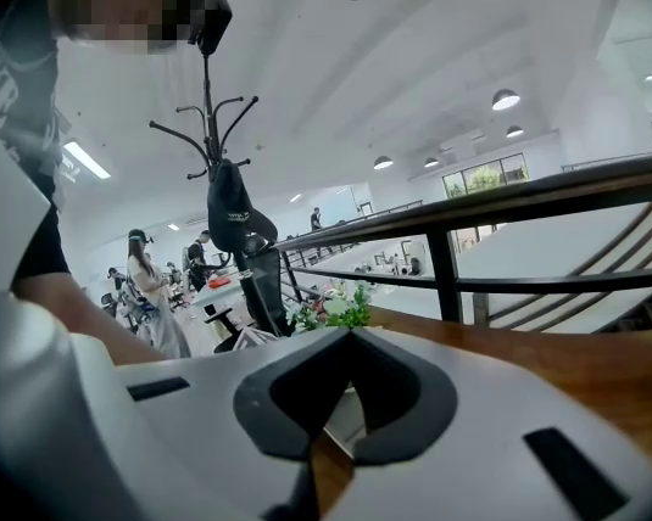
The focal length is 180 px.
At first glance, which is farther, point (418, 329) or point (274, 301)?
point (274, 301)

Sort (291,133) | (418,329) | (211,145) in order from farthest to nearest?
(291,133) > (211,145) > (418,329)

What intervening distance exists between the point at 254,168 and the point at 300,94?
185.5 centimetres

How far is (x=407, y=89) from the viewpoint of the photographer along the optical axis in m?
2.64

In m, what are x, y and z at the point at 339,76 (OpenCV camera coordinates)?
(0.130, -3.142, 2.258)

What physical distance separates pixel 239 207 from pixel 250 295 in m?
0.28

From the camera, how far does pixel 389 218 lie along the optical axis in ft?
1.72

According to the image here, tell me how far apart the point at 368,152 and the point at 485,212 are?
17.782 feet

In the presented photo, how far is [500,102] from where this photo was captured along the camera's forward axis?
142.5cm

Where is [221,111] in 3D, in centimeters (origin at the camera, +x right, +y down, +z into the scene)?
(-189.0, -246.7, 238.9)

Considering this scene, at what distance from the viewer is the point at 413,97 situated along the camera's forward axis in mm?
2896

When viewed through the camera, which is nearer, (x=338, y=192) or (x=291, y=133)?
(x=291, y=133)

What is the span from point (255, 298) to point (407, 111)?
5.20 metres

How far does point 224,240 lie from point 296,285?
1219 millimetres

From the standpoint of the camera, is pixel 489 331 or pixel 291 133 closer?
pixel 489 331

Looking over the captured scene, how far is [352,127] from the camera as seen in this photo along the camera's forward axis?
3917 millimetres

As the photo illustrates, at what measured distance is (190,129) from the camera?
7.982 feet

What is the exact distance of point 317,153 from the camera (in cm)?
418.1

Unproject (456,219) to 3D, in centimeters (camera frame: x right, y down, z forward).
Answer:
(30.4, -9.1, 36.0)

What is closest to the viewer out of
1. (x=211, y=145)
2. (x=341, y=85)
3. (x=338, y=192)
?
(x=211, y=145)

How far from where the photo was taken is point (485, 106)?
2438 millimetres

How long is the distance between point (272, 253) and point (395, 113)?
15.142 ft

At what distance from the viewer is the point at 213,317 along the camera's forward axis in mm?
1305
